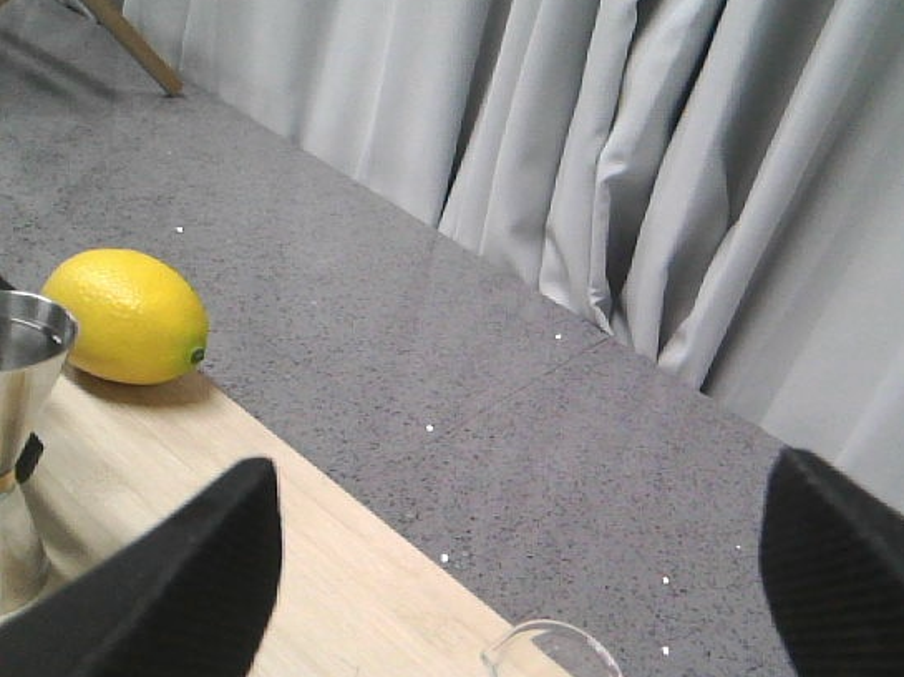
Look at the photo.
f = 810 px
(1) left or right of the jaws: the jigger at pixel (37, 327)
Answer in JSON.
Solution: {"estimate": "left"}
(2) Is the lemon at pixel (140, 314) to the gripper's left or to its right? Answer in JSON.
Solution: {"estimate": "left"}
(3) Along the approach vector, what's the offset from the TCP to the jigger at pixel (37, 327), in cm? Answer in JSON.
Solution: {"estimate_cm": 16.3}
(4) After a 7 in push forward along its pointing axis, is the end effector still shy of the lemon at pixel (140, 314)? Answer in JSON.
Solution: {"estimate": true}
